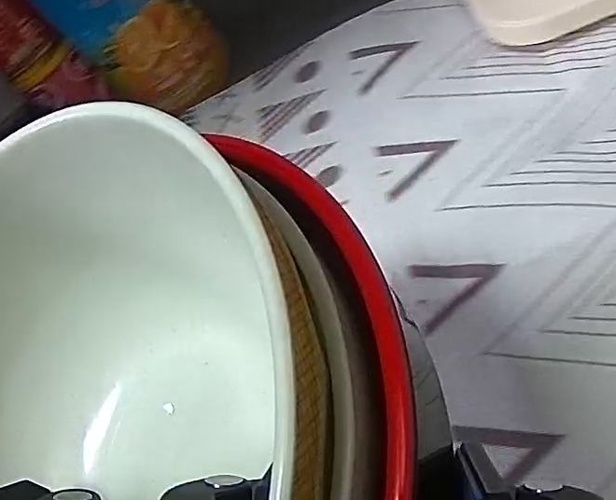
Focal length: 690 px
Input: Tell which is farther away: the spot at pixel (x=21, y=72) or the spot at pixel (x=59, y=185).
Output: spot at pixel (x=21, y=72)
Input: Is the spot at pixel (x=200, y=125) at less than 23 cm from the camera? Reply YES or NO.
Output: NO
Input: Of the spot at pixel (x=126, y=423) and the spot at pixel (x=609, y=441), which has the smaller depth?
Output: spot at pixel (x=126, y=423)
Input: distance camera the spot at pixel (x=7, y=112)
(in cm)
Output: 51.3
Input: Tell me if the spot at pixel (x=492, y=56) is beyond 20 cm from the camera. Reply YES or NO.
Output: YES
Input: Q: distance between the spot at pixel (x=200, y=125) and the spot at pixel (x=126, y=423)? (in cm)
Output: 29.6
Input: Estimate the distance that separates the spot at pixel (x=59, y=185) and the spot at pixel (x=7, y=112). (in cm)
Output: 40.8
